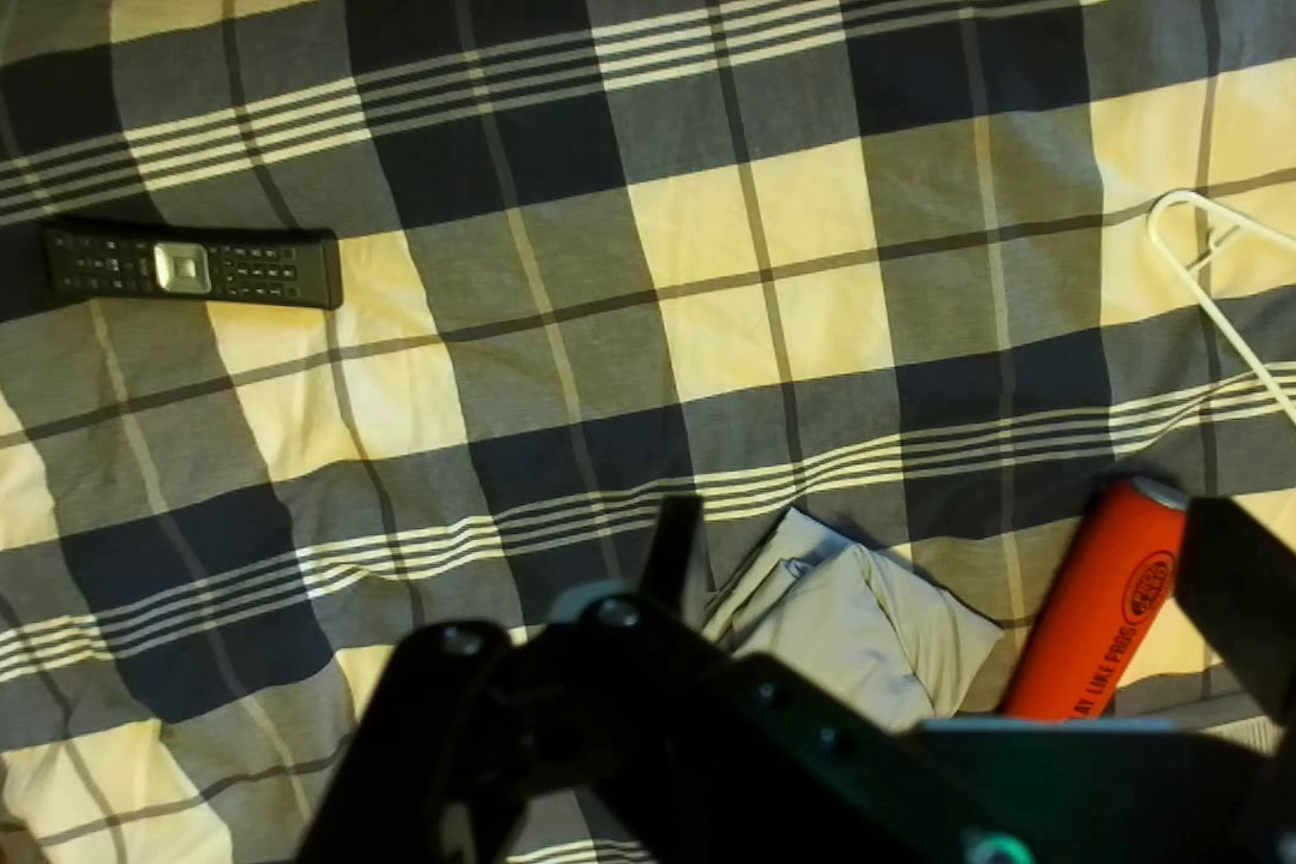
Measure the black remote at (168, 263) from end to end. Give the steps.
Real size: about 19.4 cm
Endpoints: (47, 259), (339, 269)
Size in the image = sqrt((339 - 47)^2 + (269 - 259)^2) = 292 px
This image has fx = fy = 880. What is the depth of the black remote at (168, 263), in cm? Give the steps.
Depth = focal length * real size / size in the image = 880 * 19.4 / 292 = 58.5 cm
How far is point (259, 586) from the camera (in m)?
0.668
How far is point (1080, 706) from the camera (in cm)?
66.4
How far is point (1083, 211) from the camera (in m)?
0.599
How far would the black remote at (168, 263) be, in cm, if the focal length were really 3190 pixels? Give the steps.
Depth = focal length * real size / size in the image = 3190 * 19.4 / 292 = 211.9 cm
